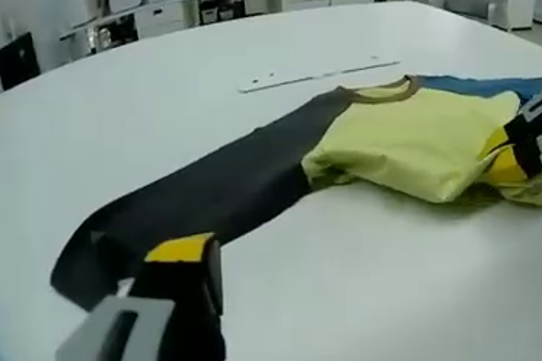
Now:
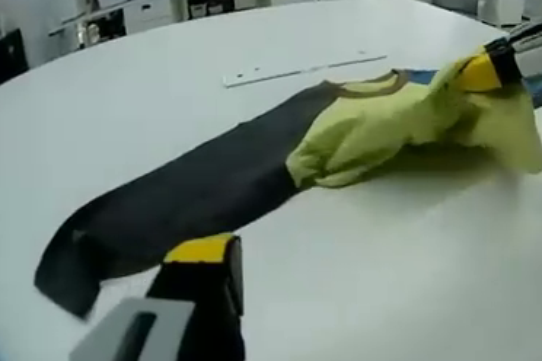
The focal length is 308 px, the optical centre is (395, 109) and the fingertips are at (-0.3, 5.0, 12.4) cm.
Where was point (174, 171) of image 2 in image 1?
[193, 172]
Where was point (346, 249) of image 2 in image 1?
[358, 252]
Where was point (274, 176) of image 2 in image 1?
[287, 180]
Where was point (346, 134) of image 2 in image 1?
[360, 140]
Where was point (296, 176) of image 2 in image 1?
[310, 181]
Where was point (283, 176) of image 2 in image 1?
[296, 180]
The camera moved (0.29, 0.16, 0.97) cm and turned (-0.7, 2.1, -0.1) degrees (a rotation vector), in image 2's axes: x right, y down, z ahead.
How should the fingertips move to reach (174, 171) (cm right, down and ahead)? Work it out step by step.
Match in image 1: (193, 172)
Lens distortion: too large to triangulate
Estimated depth ≈ 25.3 cm
Right of the camera ≈ -23.0 cm
Down from the camera ≈ 6.4 cm
From the fingertips = (right, down, depth) − fingertips = (-23.0, 6.4, 25.3) − (-0.3, 5.0, 12.4) = (-22.7, 1.4, 12.9) cm
Between the fingers? no
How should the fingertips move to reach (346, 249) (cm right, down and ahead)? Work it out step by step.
Match in image 1: (358, 252)
Lens distortion: too large to triangulate
Estimated depth ≈ 21.4 cm
Right of the camera ≈ -3.8 cm
Down from the camera ≈ 10.6 cm
From the fingertips = (right, down, depth) − fingertips = (-3.8, 10.6, 21.4) − (-0.3, 5.0, 12.4) = (-3.5, 5.6, 9.0) cm
Between the fingers? no
